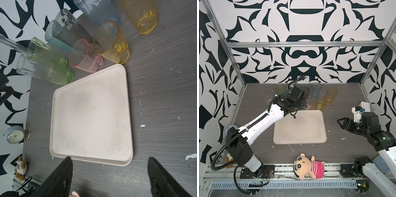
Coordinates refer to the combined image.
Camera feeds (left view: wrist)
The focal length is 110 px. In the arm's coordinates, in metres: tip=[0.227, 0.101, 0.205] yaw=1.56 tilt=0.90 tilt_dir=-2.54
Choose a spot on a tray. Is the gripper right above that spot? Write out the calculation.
Tray: pixel (90, 115)
Going straight down, the gripper lands at: (163, 141)
Offset right in the picture ≈ -0.226 m
Offset up in the picture ≈ 0.063 m
Picture right, in the arm's axes = (cos(yaw), sin(yaw)) = (cos(1.56), sin(1.56)) = (0.011, 1.000)
Picture up, in the arm's axes = (-sin(yaw), cos(yaw)) = (-1.000, 0.011)
Move = offset right × picture right + offset up × picture up = -0.226 × (0.011, 1.000) + 0.063 × (-1.000, 0.011) = (-0.065, -0.225) m
Target = tip + move = (0.227, 0.101) + (-0.065, -0.225) = (0.162, -0.124) m
Length of the move = √((-0.065)² + (-0.225)²) = 0.234 m
Lined up (within 0.02 m)? 0.234 ≥ 0.02, so no
